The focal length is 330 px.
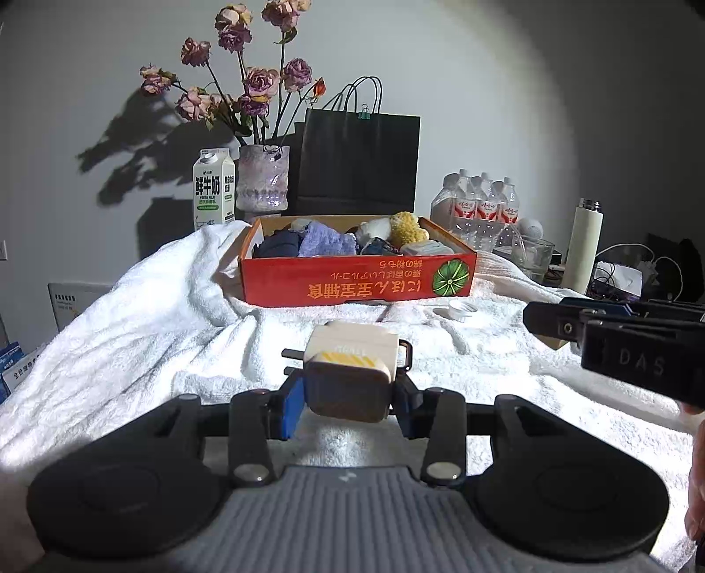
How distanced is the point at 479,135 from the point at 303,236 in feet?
1.757

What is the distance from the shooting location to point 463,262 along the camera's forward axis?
1.422 feet

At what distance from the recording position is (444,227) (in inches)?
31.27

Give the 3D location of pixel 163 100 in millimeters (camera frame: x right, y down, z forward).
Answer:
(-499, -520, 665)

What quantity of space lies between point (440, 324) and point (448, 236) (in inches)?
8.14

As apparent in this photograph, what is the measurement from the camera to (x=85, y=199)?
0.746 meters

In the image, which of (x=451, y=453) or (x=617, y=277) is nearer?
(x=451, y=453)

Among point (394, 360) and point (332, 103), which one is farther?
point (332, 103)

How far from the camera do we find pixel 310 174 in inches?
25.67

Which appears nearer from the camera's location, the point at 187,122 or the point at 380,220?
the point at 380,220

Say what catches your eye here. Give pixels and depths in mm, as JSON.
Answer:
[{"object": "red cardboard box", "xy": [357, 282], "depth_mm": 421}, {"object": "white towel", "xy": [154, 318], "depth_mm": 361}, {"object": "boxy travel plug adapter", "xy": [350, 375], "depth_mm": 133}]

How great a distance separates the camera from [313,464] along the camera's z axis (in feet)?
0.631

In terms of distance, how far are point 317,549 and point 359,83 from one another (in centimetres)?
83.3

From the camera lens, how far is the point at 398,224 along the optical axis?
557 mm

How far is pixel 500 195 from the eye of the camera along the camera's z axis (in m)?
0.745

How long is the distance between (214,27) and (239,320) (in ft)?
2.686

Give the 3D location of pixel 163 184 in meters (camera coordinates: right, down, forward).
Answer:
(-0.500, -0.297, 0.749)

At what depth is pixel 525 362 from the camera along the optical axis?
0.294 metres
